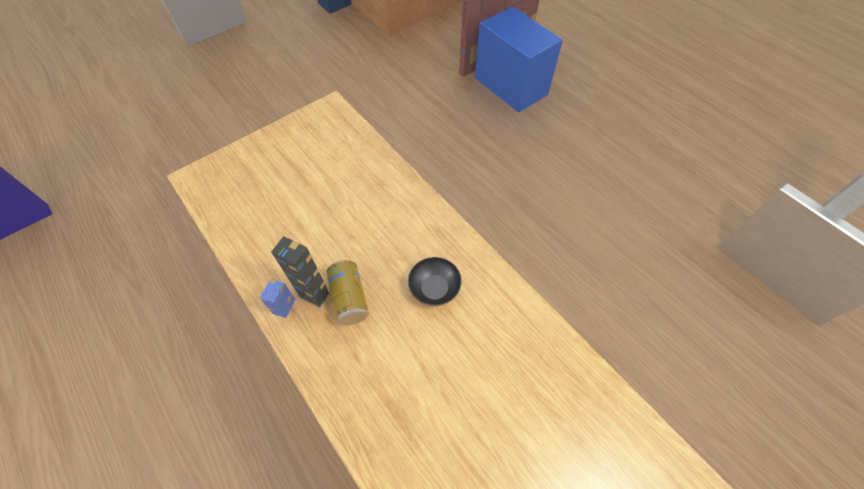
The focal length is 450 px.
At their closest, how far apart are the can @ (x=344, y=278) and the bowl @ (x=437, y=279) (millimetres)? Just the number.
92

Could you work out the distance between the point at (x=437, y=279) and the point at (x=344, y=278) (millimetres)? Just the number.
200

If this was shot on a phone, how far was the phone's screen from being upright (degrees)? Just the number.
59

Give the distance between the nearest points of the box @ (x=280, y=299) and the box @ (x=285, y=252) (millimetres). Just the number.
10

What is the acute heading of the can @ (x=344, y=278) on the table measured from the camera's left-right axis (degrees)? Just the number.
73

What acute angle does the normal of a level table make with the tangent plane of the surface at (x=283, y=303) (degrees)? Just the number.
0

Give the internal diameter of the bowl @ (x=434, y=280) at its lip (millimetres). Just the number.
111

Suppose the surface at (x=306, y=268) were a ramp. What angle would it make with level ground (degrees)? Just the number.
90

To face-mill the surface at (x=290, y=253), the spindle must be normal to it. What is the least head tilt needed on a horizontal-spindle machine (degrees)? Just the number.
89

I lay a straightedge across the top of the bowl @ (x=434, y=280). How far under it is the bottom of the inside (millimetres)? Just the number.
32

